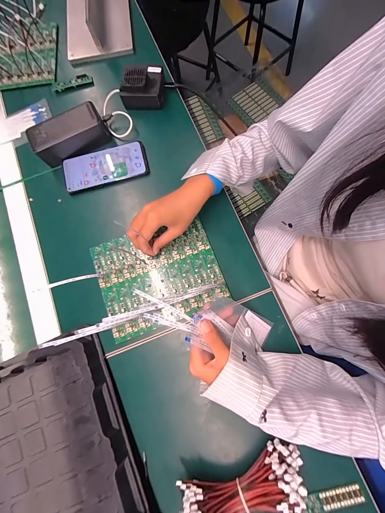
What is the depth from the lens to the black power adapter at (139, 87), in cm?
42.8
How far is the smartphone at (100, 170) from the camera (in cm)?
42.1
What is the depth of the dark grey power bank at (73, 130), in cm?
41.5
